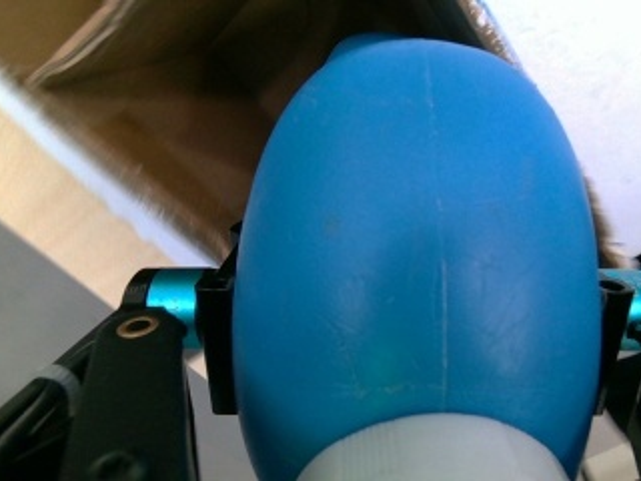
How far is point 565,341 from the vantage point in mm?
62

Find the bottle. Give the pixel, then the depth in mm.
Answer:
[421,263], 63 mm

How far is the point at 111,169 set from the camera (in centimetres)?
12.2

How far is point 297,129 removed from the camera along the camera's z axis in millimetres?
75

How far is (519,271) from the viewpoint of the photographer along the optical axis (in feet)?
0.206

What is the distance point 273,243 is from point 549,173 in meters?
0.046

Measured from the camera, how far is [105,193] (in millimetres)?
320

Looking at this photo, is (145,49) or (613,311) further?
(145,49)

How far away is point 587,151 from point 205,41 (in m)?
0.242

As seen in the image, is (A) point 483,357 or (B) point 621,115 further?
(B) point 621,115

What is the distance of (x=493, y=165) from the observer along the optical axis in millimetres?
66

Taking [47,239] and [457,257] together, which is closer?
[457,257]

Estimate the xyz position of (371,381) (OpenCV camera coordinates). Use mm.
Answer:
(7, 20, 61)

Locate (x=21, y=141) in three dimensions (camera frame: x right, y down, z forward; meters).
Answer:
(-0.203, -0.068, 0.311)

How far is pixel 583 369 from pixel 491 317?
0.061 feet

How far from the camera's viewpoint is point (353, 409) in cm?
6.1

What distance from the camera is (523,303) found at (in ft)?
0.203

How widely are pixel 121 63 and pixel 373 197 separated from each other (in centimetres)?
12.3
